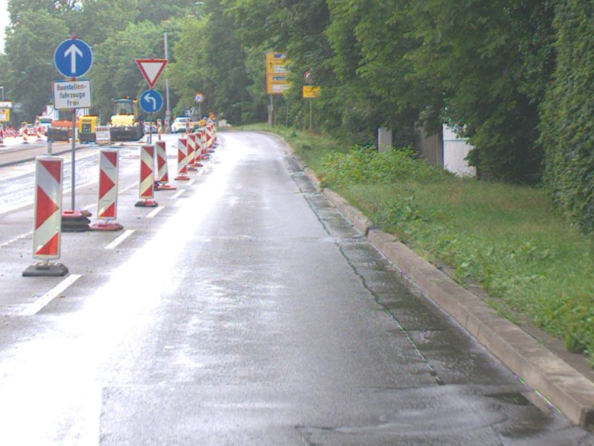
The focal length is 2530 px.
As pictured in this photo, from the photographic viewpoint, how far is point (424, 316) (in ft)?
66.0

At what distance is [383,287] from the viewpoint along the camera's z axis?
977 inches

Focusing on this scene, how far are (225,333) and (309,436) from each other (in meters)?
6.37

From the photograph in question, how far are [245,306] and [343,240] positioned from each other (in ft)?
42.0

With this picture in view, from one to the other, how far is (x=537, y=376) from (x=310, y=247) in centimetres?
1683

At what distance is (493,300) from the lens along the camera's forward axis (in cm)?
2084

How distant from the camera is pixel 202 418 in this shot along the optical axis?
520 inches

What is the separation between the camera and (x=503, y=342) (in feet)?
59.7

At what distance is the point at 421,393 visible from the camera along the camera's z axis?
14.9m

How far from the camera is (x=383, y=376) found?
1597 centimetres

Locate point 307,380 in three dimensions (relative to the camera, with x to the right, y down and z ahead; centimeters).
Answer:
(6, 96, 1548)

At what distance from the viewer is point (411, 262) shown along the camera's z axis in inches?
1137

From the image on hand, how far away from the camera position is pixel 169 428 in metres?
12.8

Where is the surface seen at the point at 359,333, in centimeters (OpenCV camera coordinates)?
(47, 83, 1910)

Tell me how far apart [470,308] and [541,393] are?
641 cm

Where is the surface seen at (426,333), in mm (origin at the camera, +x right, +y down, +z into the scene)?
(976, 833, 19136)
